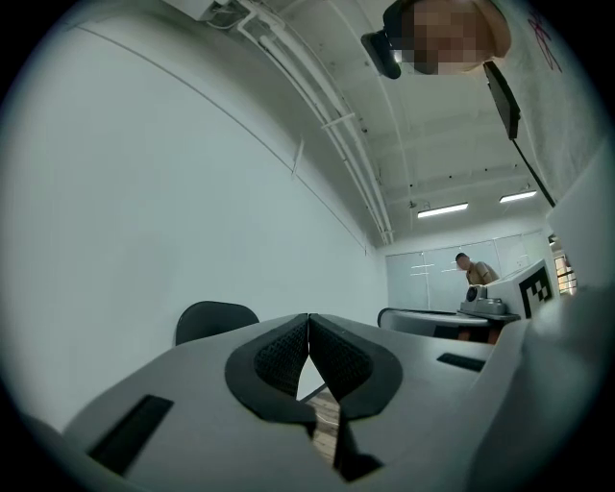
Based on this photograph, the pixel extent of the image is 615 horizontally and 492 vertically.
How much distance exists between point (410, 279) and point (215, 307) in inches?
151.21

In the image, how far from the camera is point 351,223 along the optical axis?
7.428 ft

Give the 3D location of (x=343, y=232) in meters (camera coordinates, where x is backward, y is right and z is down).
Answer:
(-1.939, 0.511, -0.187)

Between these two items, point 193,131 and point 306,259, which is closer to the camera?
point 193,131

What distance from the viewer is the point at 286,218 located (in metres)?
1.06

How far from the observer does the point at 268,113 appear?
977 mm

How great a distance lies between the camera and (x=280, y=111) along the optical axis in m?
1.10

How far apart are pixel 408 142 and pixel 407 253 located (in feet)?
8.26

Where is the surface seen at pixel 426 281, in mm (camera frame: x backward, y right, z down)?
(-2783, 2799, 825)

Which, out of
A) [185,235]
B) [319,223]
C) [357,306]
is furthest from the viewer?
[357,306]

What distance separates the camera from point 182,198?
20.28 inches

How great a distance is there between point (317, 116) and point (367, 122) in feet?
3.88

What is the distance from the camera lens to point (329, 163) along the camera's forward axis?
1871 mm

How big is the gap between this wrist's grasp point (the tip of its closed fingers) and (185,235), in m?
0.68

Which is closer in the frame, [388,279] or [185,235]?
[185,235]

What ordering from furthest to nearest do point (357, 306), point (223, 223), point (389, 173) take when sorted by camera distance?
point (389, 173)
point (357, 306)
point (223, 223)

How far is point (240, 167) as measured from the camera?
775 mm

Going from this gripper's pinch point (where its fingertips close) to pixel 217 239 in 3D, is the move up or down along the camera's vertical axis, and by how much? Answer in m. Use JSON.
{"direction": "up", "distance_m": 0.083}

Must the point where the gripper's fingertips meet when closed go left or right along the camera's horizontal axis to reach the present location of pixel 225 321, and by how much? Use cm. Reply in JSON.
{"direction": "left", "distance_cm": 38.5}

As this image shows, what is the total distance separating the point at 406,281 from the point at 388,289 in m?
0.49

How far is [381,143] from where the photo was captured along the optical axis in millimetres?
1977

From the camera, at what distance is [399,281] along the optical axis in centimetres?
315.6

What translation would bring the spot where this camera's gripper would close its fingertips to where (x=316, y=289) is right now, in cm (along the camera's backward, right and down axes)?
(-113.5, 8.5, 33.4)

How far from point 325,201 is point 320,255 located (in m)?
0.65

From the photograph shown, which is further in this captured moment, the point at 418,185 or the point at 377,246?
the point at 377,246

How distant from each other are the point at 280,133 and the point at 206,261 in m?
1.20

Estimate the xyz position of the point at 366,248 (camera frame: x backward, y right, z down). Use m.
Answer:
(-2.865, 1.247, 0.055)
